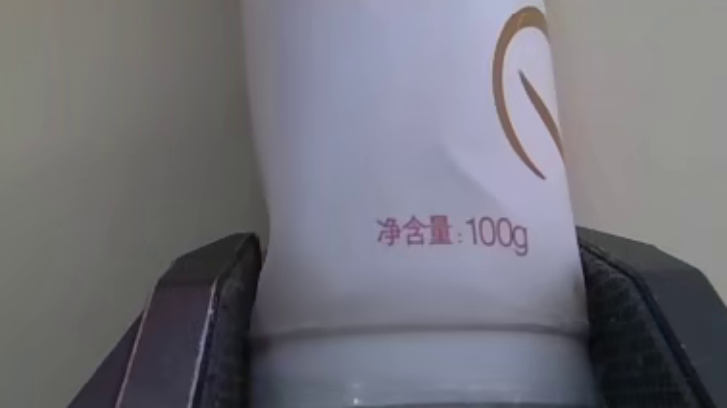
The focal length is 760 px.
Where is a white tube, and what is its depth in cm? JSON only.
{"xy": [422, 320], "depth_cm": 7.9}
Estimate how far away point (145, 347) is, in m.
0.070
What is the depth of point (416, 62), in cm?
8.6
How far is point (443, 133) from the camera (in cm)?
8.3
